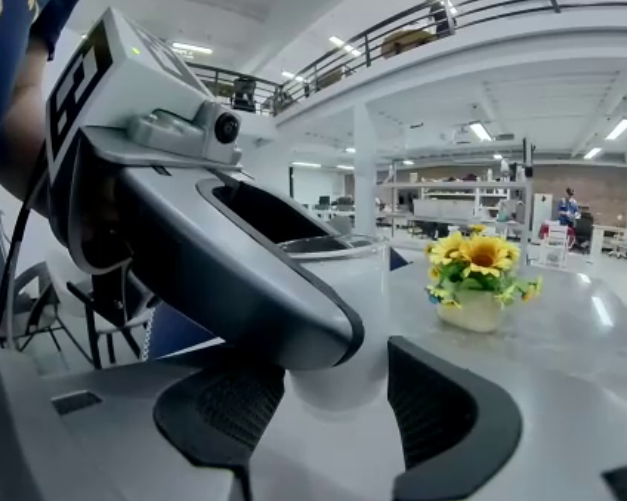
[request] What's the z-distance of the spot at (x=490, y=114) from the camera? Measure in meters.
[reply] Approx. 2.69m.
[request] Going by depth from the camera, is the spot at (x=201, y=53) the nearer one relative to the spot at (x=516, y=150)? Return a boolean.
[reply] False
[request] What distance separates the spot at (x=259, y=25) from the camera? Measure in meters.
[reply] Approx. 4.16m.
